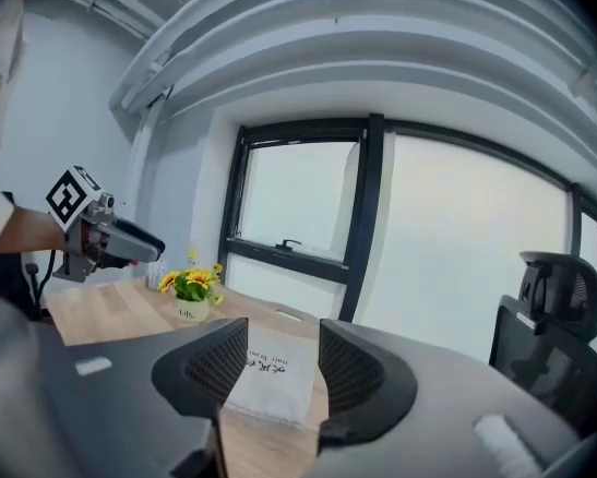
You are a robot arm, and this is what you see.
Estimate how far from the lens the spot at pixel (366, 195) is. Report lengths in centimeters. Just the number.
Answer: 77.9
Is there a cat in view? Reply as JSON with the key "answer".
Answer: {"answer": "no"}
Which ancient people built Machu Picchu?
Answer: The Inca
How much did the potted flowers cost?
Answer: Can't tell from the photo
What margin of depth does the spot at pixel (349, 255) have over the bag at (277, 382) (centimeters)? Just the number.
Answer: 55.6
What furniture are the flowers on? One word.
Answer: Table
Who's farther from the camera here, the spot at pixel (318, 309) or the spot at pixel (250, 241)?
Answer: spot at pixel (250, 241)
